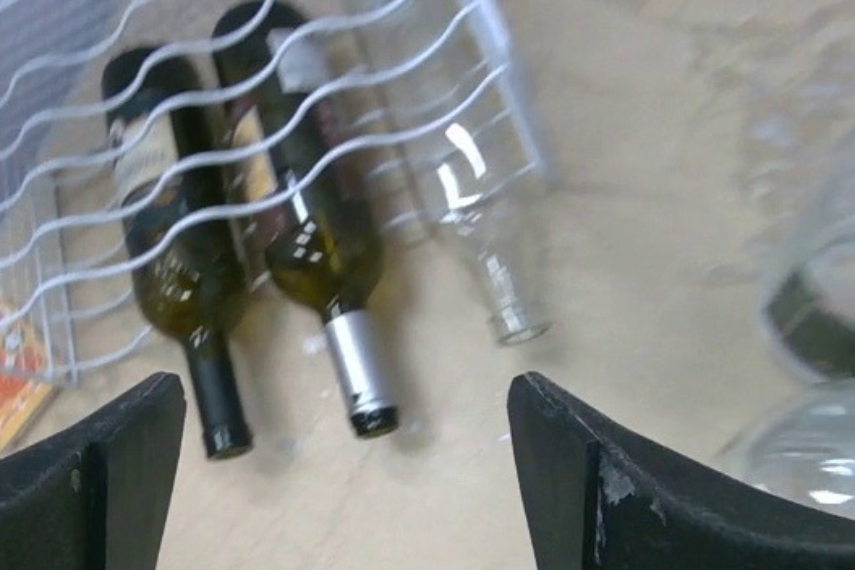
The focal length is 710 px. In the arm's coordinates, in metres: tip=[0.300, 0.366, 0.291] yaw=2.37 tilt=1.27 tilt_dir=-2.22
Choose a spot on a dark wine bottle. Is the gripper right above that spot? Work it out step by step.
Dark wine bottle: pixel (177, 253)
Going straight down, the gripper lands at: (527, 503)
Offset right in the image ≈ -0.189 m
Offset up in the image ≈ 0.148 m
Image right, in the arm's axes = (cos(yaw), sin(yaw)) = (cos(2.37), sin(2.37)) = (-0.717, 0.697)
Image up, in the arm's axes = (-sin(yaw), cos(yaw)) = (-0.697, -0.717)
Move = offset right * image right + offset up * image up = -0.189 * (-0.717, 0.697) + 0.148 * (-0.697, -0.717) = (0.032, -0.238) m
Goal = tip + move = (0.300, 0.366) + (0.032, -0.238) = (0.332, 0.128) m
Length of the move = sqrt(0.032^2 + (-0.238)^2) = 0.240 m
Lined up (within 0.02 m)? 0.240 >= 0.02, so no
